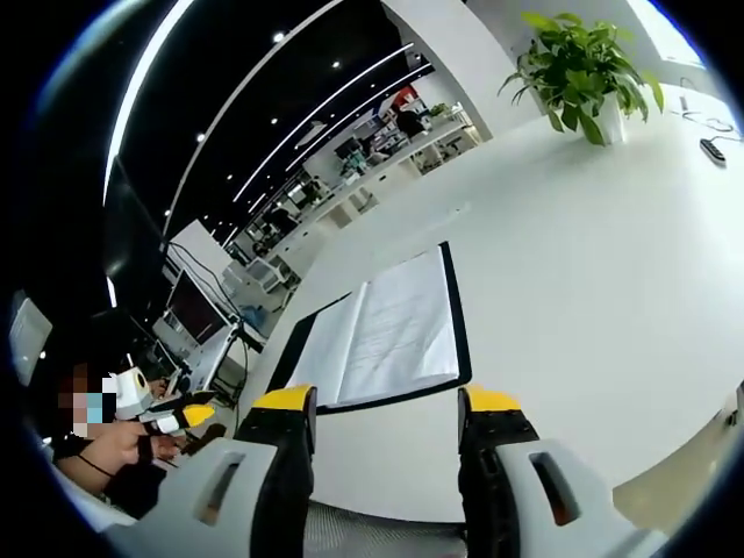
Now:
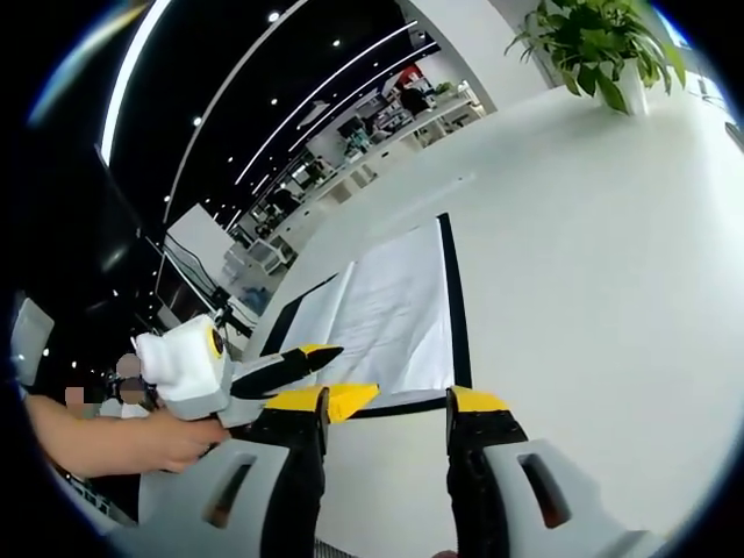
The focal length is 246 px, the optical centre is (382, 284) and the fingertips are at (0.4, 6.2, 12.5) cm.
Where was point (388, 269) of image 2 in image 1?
[400, 288]
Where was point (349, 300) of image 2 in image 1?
[366, 315]
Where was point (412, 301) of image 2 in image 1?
[422, 313]
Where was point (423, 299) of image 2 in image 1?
[432, 311]
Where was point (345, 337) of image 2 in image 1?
[367, 344]
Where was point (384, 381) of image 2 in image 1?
[404, 373]
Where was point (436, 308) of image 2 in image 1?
[443, 318]
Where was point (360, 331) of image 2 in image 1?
[379, 339]
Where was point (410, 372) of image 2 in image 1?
[426, 364]
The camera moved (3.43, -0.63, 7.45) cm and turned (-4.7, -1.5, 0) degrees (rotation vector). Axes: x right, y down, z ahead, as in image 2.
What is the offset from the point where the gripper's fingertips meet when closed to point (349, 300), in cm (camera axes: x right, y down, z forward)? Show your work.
Match in image 1: (366, 315)
Lens distortion: small
Without the rotation = (366, 315) rotated by (4.7, 1.5, 0) degrees = (373, 295)
Disparity in x = 373 − 349 = 24 px
Pixels from centre = 373 − 382 = -9 px
Depth = (focal length × move right − pixels from centre × move ahead) ÷ disparity = (246 × 3.43 − (-9) × 7.45) ÷ 24 = (843.78 − (-67.05)) ÷ 24 = 910.83 ÷ 24 = 38.0 cm
Right of the camera = (x − centre x) × depth ÷ focal length = (349 − 382) × 38.0 ÷ 246 = -5.1 cm
Down from the camera = (y − centre y) × depth ÷ focal length = (300 − 284) × 38.0 ÷ 246 = 2.5 cm
From the fingertips = (right, down, depth) − fingertips = (-5.1, 2.5, 38.0) − (0.4, 6.2, 12.5) = (-5.5, -3.7, 25.5) cm
Between the fingers? no
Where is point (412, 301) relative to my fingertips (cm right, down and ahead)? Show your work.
Match in image 1: (422, 313)
Lens distortion: too large to triangulate
Depth by eye ≈ 28.7 cm
Right of the camera = (x − centre x) × depth ÷ focal length = (412 − 382) × 28.7 ÷ 246 = 3.5 cm
Down from the camera = (y − centre y) × depth ÷ focal length = (301 − 284) × 28.7 ÷ 246 = 2.0 cm
From the fingertips = (right, down, depth) − fingertips = (3.5, 2.0, 28.7) − (0.4, 6.2, 12.5) = (3.1, -4.2, 16.2) cm
Between the fingers? no
